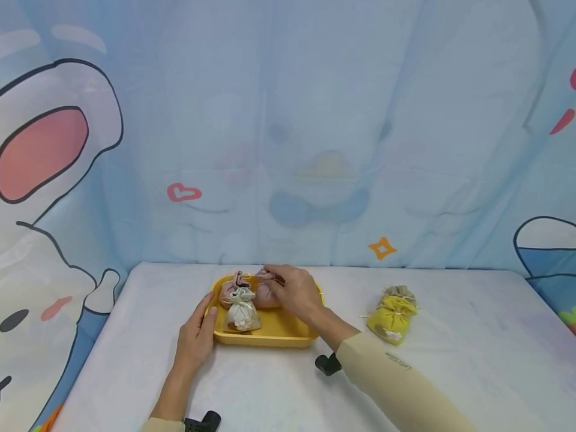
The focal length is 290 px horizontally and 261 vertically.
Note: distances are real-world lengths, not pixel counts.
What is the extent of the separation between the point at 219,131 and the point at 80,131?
22.5 centimetres

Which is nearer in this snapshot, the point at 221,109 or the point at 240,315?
the point at 221,109

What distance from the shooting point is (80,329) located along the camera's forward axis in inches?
21.00

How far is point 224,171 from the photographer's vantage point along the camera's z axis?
566 millimetres

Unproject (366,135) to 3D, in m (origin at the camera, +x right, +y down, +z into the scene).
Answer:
(0.127, -0.147, 0.496)

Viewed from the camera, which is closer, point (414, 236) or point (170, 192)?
point (170, 192)

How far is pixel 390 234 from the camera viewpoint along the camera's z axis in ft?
2.329

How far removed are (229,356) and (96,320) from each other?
297 mm

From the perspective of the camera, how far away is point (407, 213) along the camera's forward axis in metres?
0.653

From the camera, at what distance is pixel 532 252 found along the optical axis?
79.7 centimetres

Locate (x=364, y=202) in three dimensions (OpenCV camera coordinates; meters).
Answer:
(0.156, -0.032, 0.630)

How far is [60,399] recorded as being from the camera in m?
0.464

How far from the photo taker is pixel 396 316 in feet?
1.991

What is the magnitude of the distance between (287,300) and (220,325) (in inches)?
7.54

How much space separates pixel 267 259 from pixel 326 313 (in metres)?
0.278

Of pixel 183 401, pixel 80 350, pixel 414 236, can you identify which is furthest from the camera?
pixel 414 236

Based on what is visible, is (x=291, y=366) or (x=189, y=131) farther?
(x=291, y=366)

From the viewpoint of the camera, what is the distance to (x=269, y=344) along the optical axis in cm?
59.6

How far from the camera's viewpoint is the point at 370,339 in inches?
18.76

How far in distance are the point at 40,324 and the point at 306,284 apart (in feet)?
1.496

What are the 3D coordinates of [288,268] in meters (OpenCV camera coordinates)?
(-0.001, 0.113, 0.577)

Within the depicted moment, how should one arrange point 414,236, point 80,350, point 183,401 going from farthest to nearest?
point 414,236, point 80,350, point 183,401

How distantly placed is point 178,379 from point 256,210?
1.239ft
